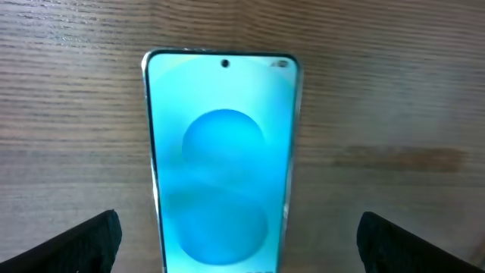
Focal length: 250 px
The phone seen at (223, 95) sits 113 mm from the camera.
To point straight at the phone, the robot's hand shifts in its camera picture up.
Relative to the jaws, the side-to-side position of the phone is 8 mm to the left.
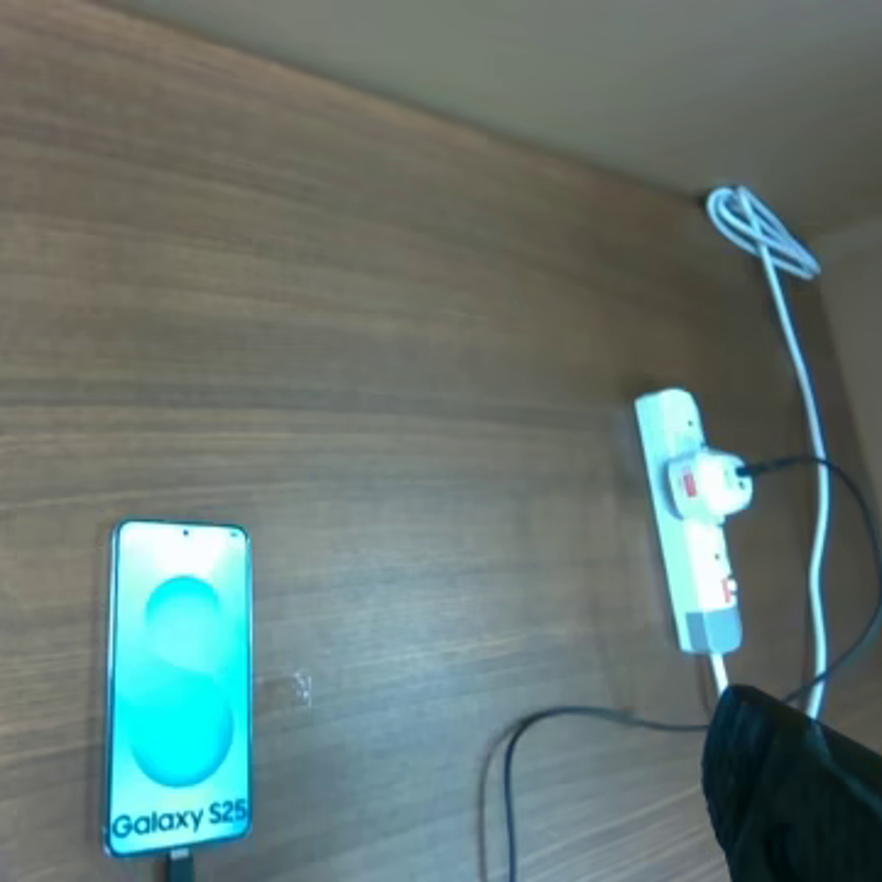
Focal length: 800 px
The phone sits 368 mm from the camera.
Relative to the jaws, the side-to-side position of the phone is 70 mm to the left.
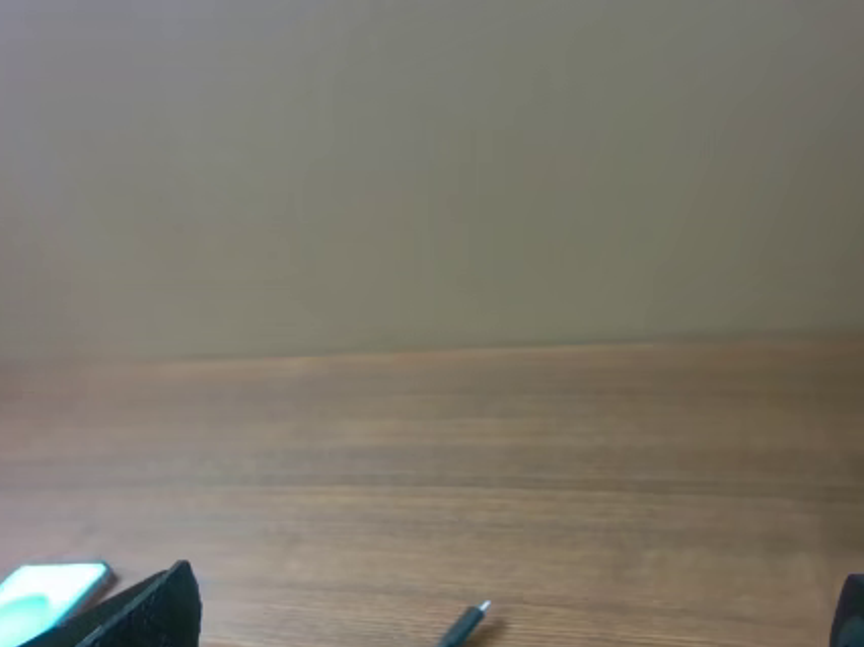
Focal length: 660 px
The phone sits 386 mm from the camera.
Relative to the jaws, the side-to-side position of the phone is 285 mm to the left.
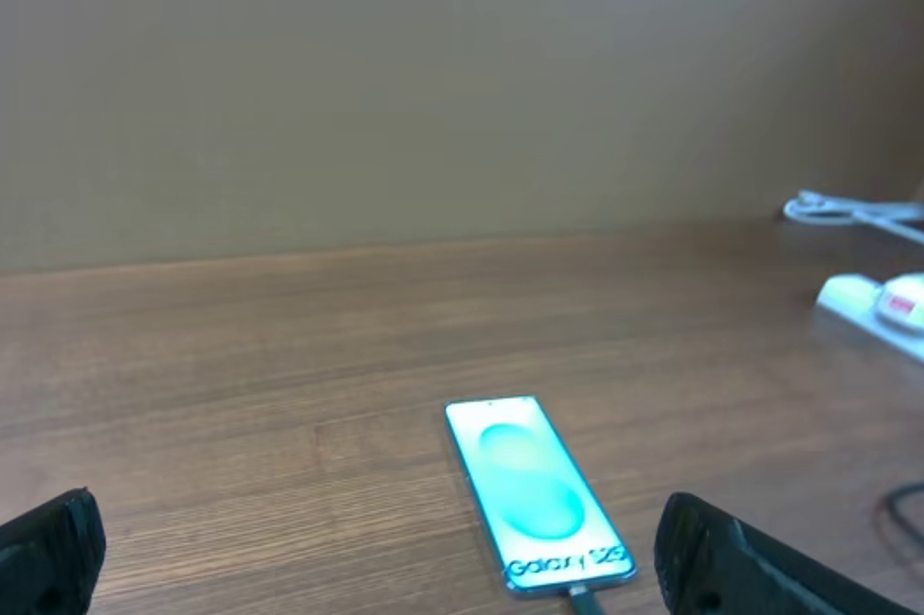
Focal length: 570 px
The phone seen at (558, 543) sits 304 mm from the camera.
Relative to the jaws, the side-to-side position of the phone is 91 mm to the right.
